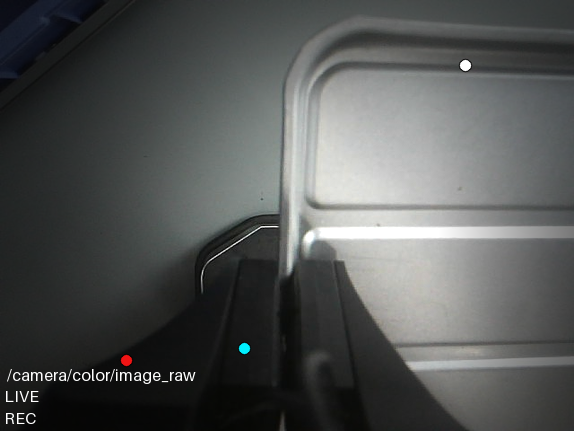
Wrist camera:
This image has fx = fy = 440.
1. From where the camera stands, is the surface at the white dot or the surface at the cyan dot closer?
the surface at the cyan dot
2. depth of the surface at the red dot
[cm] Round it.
about 7cm
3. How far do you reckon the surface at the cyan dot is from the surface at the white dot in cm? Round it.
about 9cm
